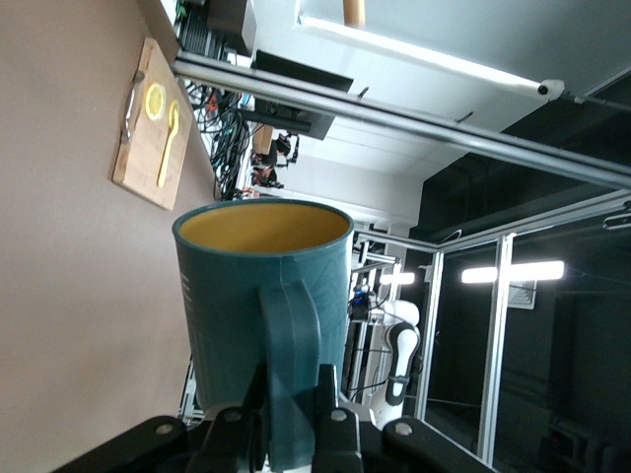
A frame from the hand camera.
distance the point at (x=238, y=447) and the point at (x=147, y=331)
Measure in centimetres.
Best guess: 97.4 centimetres.

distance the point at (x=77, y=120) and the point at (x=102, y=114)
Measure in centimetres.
Best guess: 6.3 centimetres.

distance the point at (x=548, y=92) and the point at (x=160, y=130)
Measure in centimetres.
Best guess: 324.1 centimetres.

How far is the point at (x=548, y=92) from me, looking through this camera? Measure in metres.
Looks like 2.978 metres.

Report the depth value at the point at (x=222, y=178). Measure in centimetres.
Approximately 169.8 centimetres.

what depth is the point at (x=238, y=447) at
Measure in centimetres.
It's roughly 9.5 centimetres from the lens.

